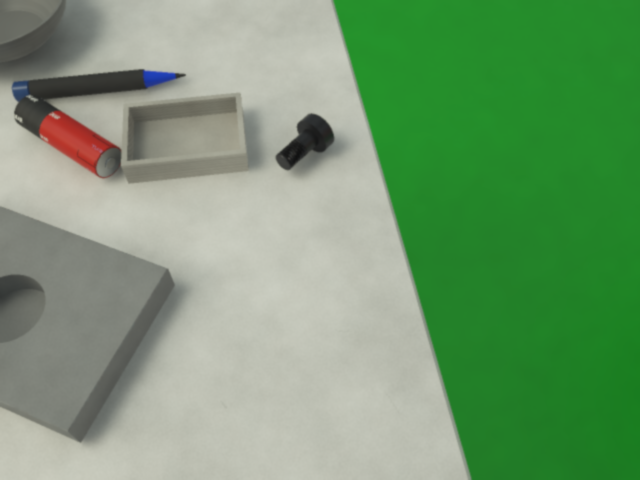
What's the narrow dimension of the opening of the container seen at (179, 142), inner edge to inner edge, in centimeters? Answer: 4.2 cm
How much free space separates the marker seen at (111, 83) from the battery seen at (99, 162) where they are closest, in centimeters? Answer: 0.8 cm
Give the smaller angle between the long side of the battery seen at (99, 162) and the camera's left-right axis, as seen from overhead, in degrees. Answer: 36 deg
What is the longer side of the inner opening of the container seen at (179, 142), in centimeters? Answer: 6.4 cm
